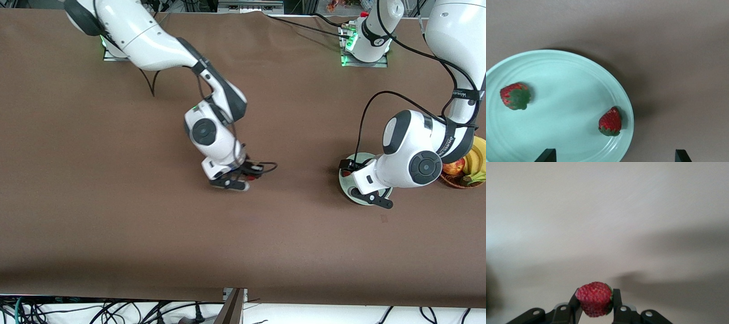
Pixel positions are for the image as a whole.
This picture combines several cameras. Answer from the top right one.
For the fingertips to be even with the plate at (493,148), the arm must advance 3 inches.
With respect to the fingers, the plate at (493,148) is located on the left.
